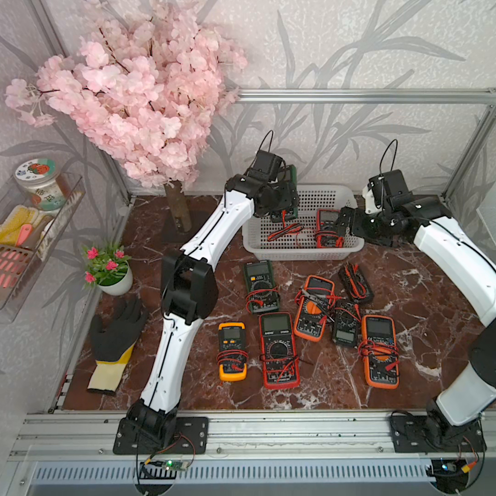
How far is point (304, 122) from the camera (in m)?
1.059
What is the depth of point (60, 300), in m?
0.914
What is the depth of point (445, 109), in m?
1.023
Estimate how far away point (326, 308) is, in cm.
90.3
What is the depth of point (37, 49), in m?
0.816
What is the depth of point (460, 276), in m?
0.519
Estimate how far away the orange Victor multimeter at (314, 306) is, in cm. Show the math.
Real span ≈ 17.7 cm
Endpoints: (305, 338), (322, 275)
Span in the image = √((322 - 305)² + (338 - 275)²) = 65 px
Focal length ≈ 340 px
Distance from the camera = focal length × real span / span in the image = 340 × 17.7 / 65 = 92.6 cm
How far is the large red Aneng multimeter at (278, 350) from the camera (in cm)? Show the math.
Real span ≈ 18.7 cm
Endpoints: (275, 312), (282, 389)
Span in the image = √((282 - 275)² + (389 - 312)²) = 77 px
Distance from the camera = focal length × real span / span in the image = 340 × 18.7 / 77 = 82.6 cm
